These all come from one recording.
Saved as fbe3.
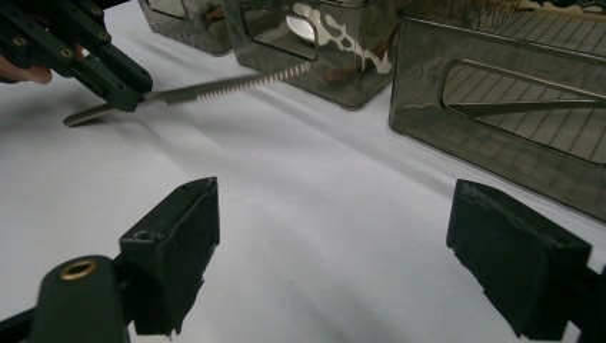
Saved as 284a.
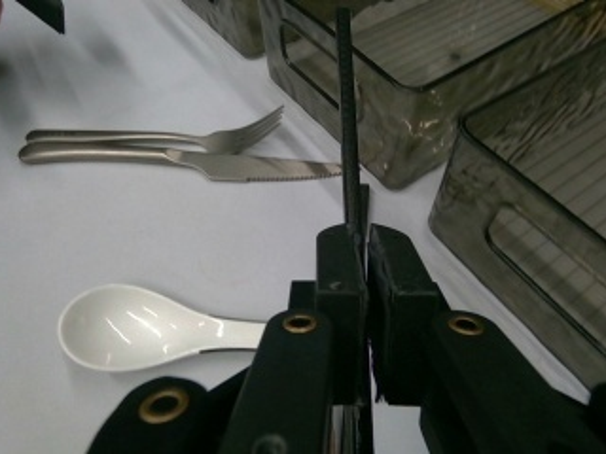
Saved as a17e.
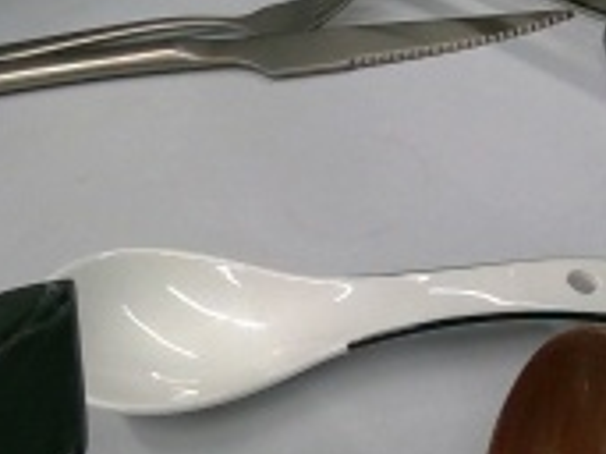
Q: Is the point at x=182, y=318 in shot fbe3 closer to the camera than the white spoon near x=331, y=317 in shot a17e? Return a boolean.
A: true
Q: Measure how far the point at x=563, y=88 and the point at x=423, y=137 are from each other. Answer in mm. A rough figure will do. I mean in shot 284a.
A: ~75 millimeters
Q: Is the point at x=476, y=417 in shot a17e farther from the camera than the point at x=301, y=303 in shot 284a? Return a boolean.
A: true
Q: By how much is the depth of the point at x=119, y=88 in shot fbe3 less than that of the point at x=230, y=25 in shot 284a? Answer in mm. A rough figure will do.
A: 116 millimeters
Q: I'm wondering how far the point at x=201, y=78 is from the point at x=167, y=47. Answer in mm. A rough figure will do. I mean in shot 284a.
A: ~58 millimeters
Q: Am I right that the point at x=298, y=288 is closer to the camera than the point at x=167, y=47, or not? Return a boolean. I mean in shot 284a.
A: true
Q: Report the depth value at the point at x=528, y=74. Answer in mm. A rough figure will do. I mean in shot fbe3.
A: ~137 millimeters
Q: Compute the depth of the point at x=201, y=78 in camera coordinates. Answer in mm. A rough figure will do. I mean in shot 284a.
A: ~328 millimeters
